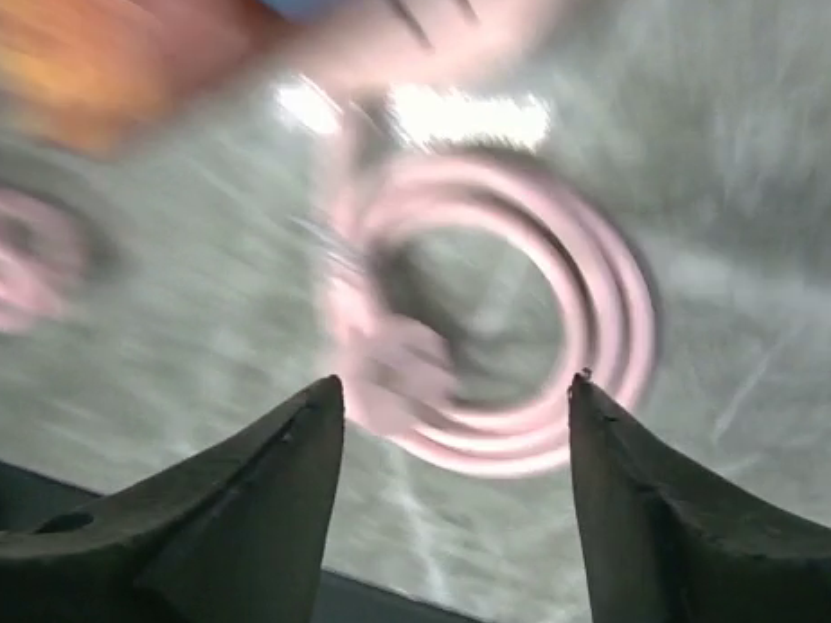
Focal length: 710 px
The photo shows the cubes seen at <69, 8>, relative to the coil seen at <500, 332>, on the left.
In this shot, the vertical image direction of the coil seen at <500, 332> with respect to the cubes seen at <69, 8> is down.
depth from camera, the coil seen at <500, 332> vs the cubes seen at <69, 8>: farther
